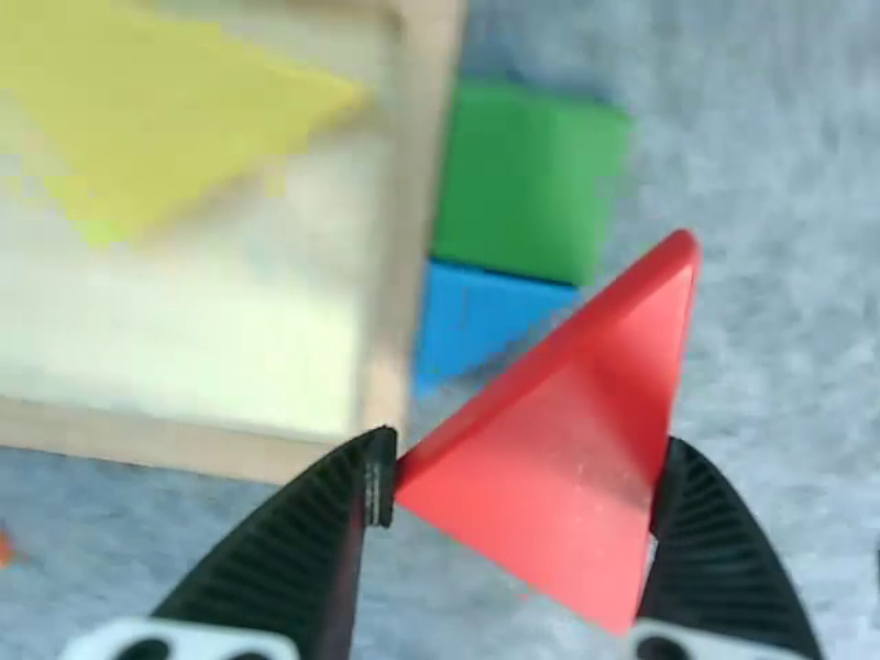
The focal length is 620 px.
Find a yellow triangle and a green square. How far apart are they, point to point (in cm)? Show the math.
Yellow triangle: pixel (154, 106), depth: about 12.0 cm
Green square: pixel (532, 164), depth: about 12.3 cm
Offset across the image: about 7.4 cm
Depth offset = 12.3 - 12.0 = 0.3 cm
Distance = sqrt(offset across the image^2 + depth offset^2) = sqrt(7.4^2 + 0.3^2) = 7.4 cm
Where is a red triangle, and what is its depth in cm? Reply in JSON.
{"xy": [539, 475], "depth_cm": 11.1}
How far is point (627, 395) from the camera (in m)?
0.101
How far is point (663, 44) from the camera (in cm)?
12.1
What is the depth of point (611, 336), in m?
0.095
